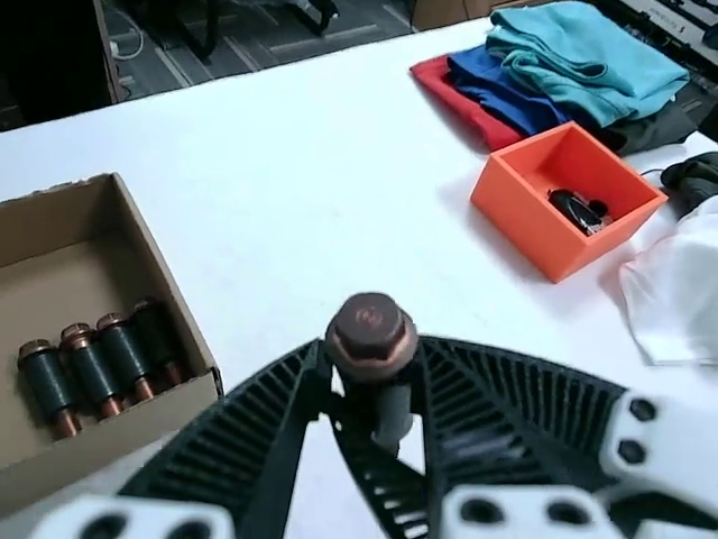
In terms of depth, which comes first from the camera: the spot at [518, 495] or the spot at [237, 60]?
That would be the spot at [518, 495].
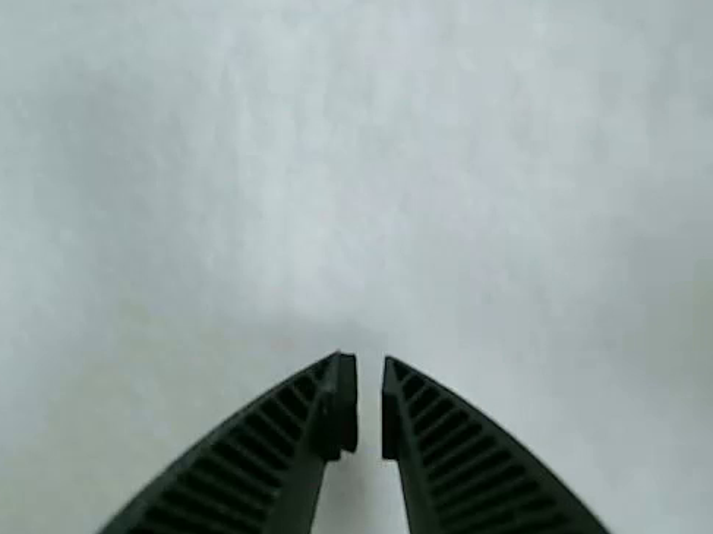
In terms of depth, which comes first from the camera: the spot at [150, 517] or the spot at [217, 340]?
That would be the spot at [150, 517].
